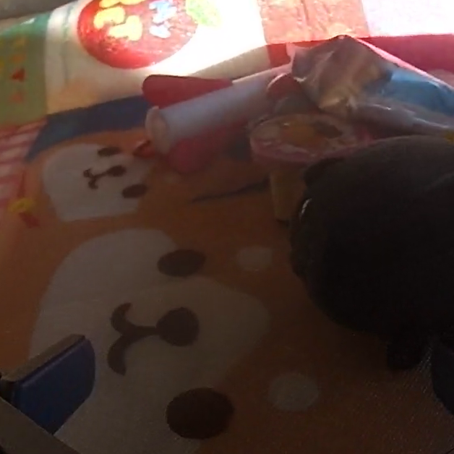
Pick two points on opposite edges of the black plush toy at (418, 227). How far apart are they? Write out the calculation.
Physical size: about 7.1 cm
Edges: (387, 340), (443, 139)
Size in the image = sqrt((443 - 387)^2 + (340 - 139)^2) = 209 px
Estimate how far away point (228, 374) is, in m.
0.185
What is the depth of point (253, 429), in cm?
16.5
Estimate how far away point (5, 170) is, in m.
0.342
